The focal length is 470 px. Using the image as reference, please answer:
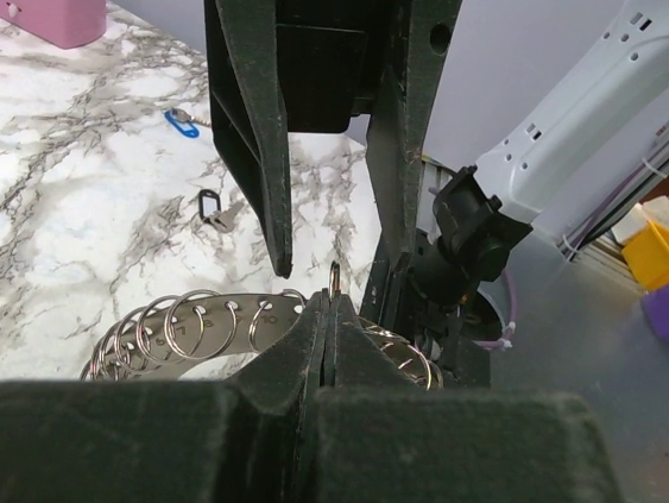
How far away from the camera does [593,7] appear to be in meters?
0.581

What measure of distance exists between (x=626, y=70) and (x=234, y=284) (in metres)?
0.355

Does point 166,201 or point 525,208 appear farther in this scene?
point 166,201

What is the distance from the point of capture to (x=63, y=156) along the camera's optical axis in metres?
0.431

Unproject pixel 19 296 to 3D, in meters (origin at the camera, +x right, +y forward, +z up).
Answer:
(-0.218, 0.327, -0.031)

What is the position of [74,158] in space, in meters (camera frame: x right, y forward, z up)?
(-0.240, 0.434, 0.086)

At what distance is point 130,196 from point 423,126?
350 millimetres

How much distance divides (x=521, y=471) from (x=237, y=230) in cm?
45.0

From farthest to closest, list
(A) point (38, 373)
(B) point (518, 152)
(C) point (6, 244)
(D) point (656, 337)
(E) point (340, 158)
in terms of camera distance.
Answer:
(D) point (656, 337) → (E) point (340, 158) → (B) point (518, 152) → (C) point (6, 244) → (A) point (38, 373)

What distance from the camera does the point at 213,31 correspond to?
161 millimetres

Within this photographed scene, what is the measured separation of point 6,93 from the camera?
0.453 metres

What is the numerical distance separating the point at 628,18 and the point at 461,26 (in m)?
0.334

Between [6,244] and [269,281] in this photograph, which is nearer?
[6,244]

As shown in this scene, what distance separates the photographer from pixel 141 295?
369mm

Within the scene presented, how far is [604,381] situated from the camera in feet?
1.841

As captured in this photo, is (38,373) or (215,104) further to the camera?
(38,373)

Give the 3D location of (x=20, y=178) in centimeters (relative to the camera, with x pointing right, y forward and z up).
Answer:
(-26.2, 39.3, 6.1)

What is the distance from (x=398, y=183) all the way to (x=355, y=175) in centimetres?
48.0

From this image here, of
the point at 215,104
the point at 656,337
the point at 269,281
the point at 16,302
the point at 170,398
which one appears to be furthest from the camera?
the point at 656,337

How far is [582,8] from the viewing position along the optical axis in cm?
58.5

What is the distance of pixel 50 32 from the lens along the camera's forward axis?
52.9 centimetres

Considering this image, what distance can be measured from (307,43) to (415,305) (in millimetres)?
360

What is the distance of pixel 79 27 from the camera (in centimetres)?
54.3
